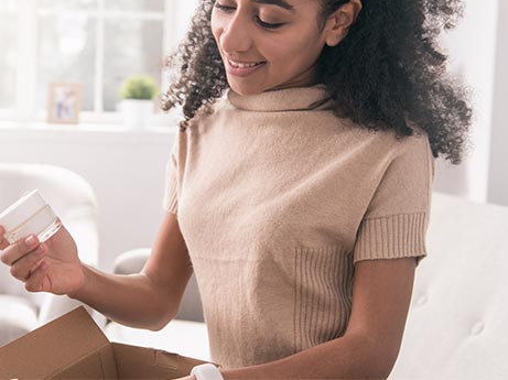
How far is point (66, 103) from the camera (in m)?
3.793
